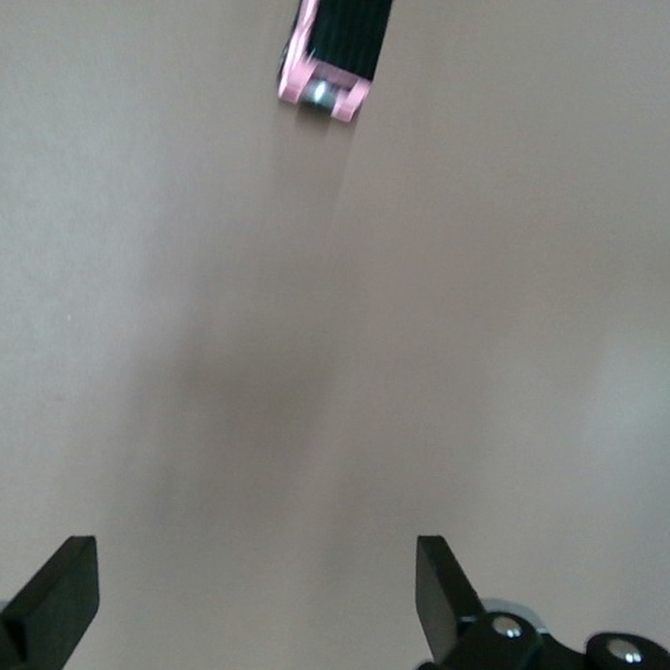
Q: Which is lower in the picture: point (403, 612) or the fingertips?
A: point (403, 612)
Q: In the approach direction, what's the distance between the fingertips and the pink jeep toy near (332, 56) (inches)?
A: 5.5 inches
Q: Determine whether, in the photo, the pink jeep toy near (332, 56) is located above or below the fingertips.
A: above
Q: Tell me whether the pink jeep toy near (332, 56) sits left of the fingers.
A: no
